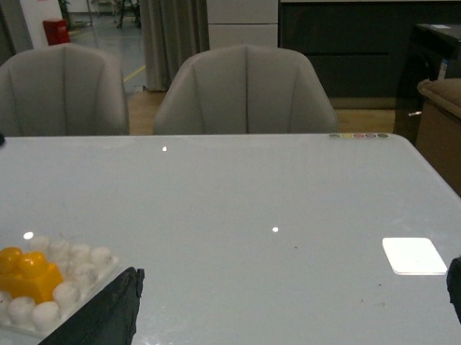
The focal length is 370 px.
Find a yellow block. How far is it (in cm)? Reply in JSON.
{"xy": [26, 272], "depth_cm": 40.3}
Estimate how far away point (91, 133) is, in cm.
104.1
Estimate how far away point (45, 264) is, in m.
0.418
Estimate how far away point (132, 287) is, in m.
0.095
